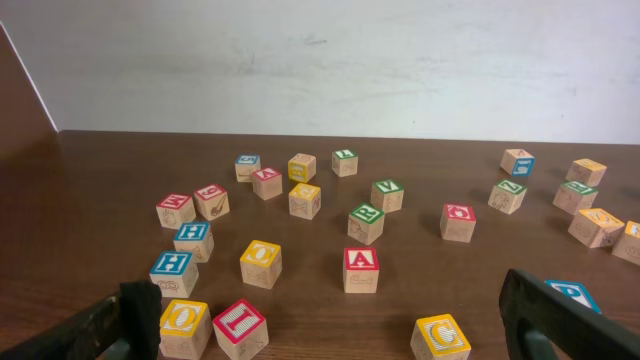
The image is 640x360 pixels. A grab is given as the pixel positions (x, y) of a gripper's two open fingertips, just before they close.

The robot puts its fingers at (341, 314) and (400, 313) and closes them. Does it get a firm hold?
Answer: No

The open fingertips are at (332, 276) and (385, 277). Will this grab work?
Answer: Yes

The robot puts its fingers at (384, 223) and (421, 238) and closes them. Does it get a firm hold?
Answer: No

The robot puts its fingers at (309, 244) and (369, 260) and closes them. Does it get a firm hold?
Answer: No

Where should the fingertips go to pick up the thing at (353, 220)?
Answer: [[336, 225], [394, 236]]

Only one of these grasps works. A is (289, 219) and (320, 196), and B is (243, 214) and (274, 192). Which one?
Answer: A

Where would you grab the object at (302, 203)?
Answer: [[277, 207], [333, 207]]

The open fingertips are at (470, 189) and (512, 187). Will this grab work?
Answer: No

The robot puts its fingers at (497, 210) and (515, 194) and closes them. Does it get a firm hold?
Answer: Yes

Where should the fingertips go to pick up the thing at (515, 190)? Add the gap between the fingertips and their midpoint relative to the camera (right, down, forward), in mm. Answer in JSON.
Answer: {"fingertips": [[476, 190], [536, 215]], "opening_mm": 77, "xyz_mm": [242, 28, 424]}

